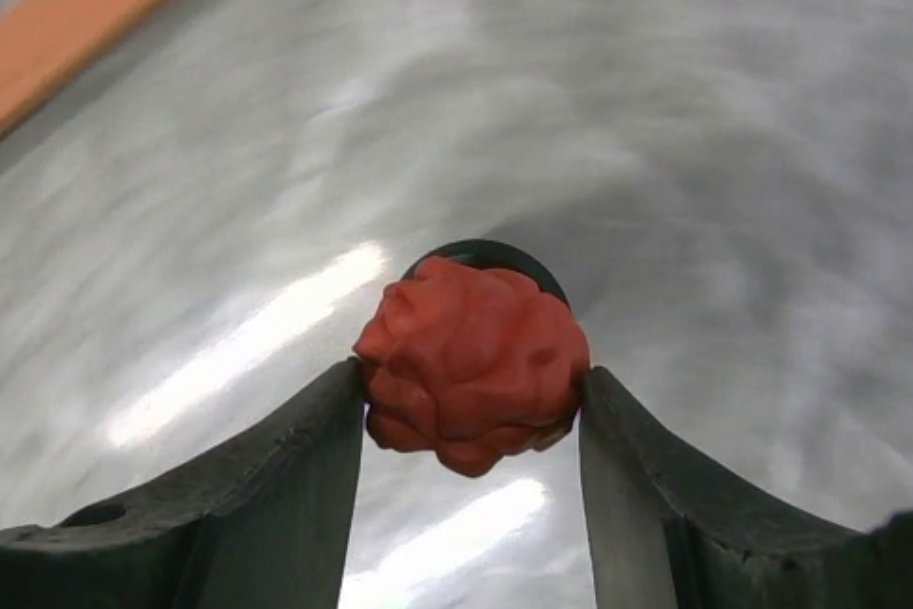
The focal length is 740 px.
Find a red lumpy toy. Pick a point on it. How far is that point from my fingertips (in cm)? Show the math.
Where the fingertips would meet: pixel (469, 383), depth ≈ 14.9 cm
Red lumpy toy: pixel (474, 359), depth ≈ 12.9 cm
Forward = object depth − fingertip depth = 12.9 − 14.9 = -2.0 cm
Right of the fingertips ≈ 0.2 cm
Down from the fingertips ≈ -0.7 cm
Total distance = √(forward² + right² + down²) = √((-2.0)² + 0.2² + (-0.7)²) = 2.1 cm
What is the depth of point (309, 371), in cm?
22.0
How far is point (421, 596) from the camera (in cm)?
22.5
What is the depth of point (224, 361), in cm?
22.3
